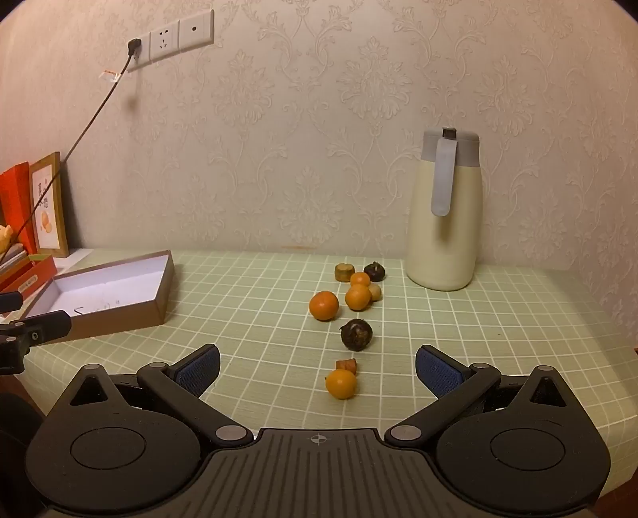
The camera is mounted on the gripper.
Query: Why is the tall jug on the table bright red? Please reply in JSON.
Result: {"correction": "The jug is not bright red; it is cream with a grey top and handle."}
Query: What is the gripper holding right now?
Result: Nothing, it's empty.
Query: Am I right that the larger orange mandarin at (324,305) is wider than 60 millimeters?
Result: no
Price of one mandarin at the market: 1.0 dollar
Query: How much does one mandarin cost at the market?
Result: 1.0 dollar
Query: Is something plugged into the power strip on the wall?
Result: Yes, a black plug with a dark cord is in it.
